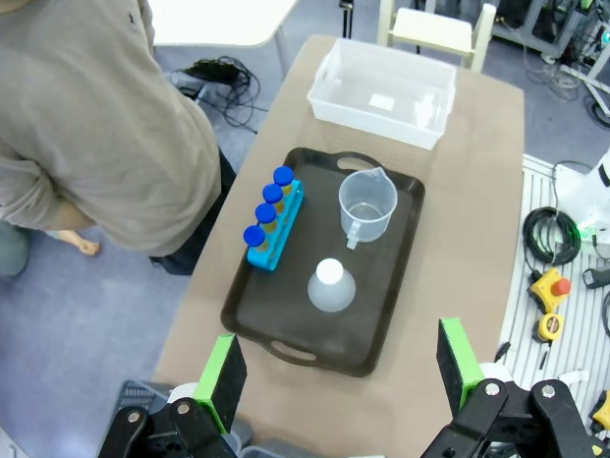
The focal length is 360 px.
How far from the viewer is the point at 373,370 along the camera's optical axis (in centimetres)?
55.5

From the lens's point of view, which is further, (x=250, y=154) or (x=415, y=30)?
(x=415, y=30)

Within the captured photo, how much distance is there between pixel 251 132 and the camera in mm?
1899

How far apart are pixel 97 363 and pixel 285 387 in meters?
1.46

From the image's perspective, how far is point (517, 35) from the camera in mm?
1819

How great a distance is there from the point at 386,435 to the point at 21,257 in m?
2.24

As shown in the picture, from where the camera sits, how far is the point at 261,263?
0.61m

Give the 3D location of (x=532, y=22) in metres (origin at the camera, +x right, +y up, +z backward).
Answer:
(1.503, 1.381, -1.727)

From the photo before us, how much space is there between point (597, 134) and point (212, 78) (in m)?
2.47

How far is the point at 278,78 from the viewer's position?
2038 millimetres

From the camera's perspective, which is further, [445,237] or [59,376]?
[59,376]

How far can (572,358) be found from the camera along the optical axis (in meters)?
0.65

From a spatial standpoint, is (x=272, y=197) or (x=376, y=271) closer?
(x=272, y=197)

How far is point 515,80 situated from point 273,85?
1515mm

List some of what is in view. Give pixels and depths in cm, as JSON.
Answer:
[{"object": "flask", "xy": [331, 284], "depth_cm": 50.3}]

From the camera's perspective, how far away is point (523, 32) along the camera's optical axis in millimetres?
1812

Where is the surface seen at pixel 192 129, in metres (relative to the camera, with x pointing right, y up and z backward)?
(-0.234, 0.208, -0.698)

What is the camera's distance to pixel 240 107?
6.456 ft
